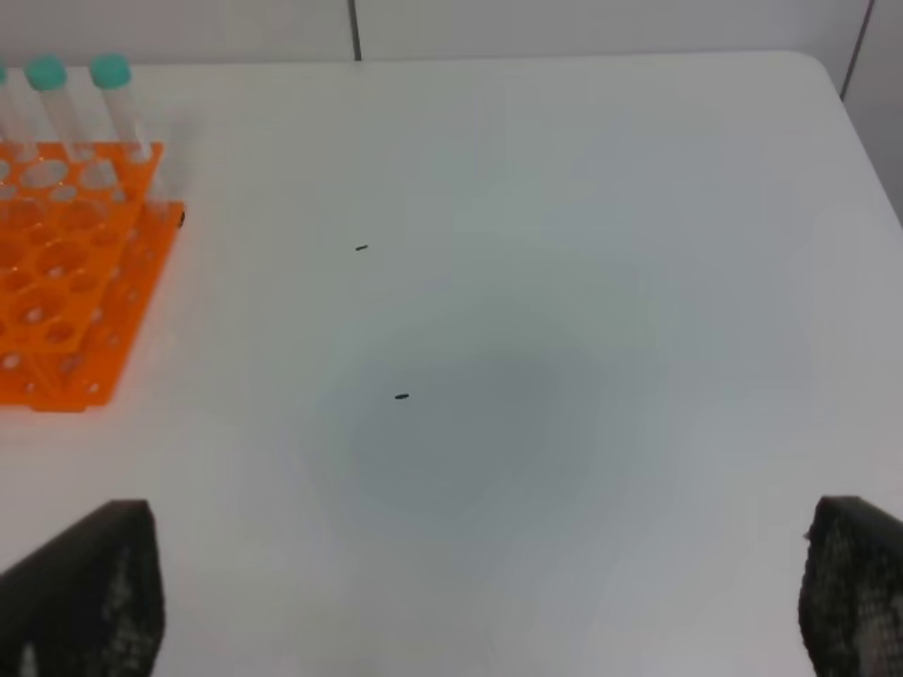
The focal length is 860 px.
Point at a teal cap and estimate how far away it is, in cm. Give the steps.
Position in the image: (45, 74)
Edges: (27, 80), (63, 68)
Size in the image = √((63 - 27)² + (80 - 68)²) = 38 px
Physical size ≈ 2.1 cm
Distance = focal length × physical size / size in the image = 860 × 2.1 / 38 = 47.5 cm
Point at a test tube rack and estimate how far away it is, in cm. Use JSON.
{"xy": [86, 246], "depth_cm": 48.4}
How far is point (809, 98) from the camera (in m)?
0.65
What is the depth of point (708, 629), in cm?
38.5
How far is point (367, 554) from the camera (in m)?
0.41
